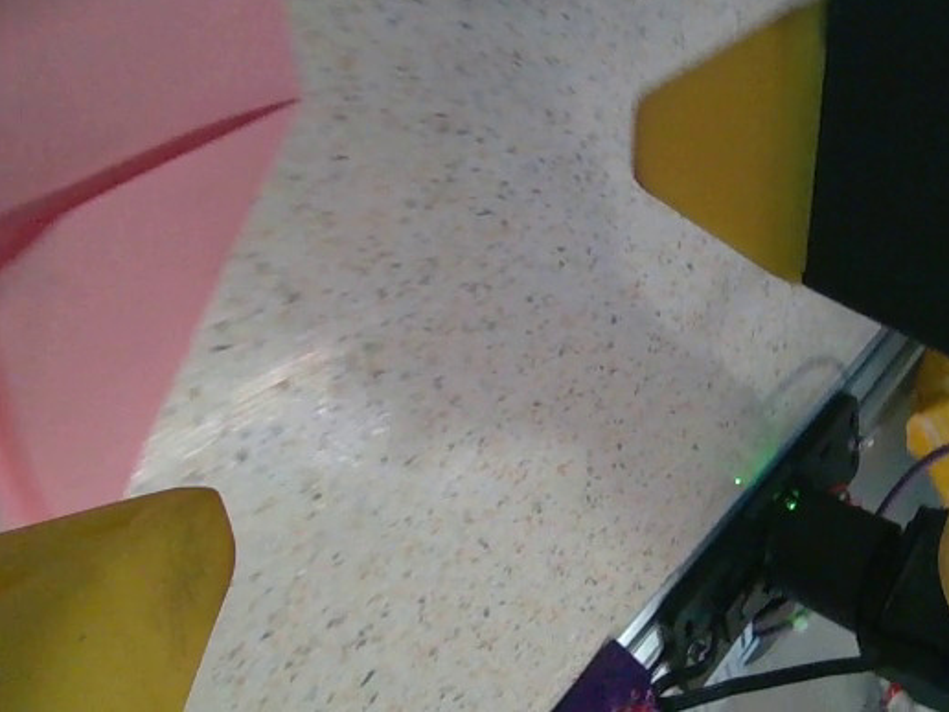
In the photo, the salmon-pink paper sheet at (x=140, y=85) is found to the left of the gripper.
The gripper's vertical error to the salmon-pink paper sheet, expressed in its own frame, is 39mm up.
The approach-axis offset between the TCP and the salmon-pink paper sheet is 84mm.
